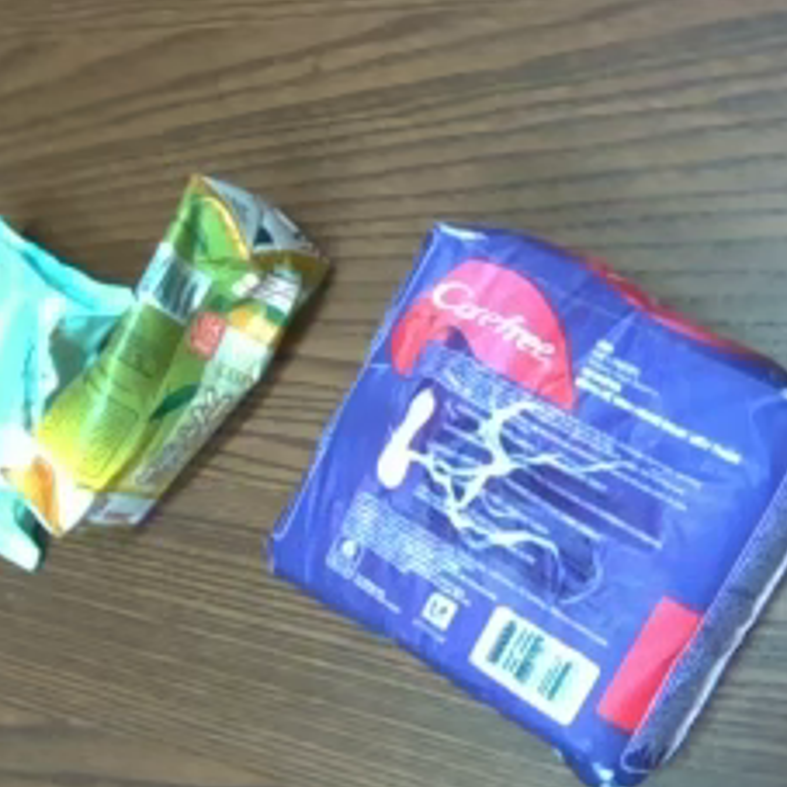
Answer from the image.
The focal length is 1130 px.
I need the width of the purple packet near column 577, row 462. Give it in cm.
12.9 cm
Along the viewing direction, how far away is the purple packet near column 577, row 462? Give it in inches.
12.2 in
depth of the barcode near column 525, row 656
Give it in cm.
31.2 cm
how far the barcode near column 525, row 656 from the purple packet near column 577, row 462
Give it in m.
0.056 m
